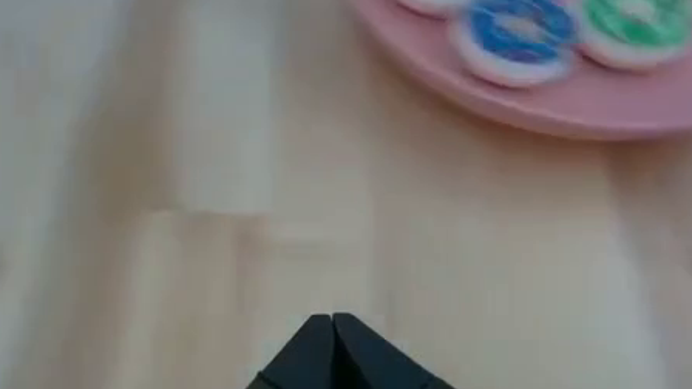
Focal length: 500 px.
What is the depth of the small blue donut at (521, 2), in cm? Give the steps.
Physical size ≈ 4.3 cm
Edge pixels: (467, 14), (574, 35)
Size in pixels = sqrt((574 - 467)^2 + (35 - 14)^2) = 109 px
Distance = focal length * physical size / size in pixels = 500 * 4.3 / 109 = 19.7 cm
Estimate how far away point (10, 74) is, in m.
0.223
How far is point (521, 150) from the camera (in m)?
0.198
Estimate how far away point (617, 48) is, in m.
0.193
